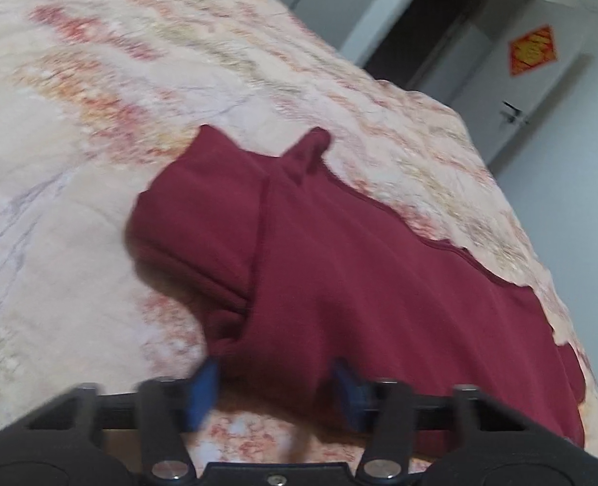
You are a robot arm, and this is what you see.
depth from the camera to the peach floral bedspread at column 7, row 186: 15 centimetres
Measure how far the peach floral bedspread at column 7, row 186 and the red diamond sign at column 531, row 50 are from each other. 296 centimetres
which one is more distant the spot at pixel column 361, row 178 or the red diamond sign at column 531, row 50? the red diamond sign at column 531, row 50
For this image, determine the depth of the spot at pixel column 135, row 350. 14 centimetres
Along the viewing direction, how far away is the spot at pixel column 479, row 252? 52 centimetres
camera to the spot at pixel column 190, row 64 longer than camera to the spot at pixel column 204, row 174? yes
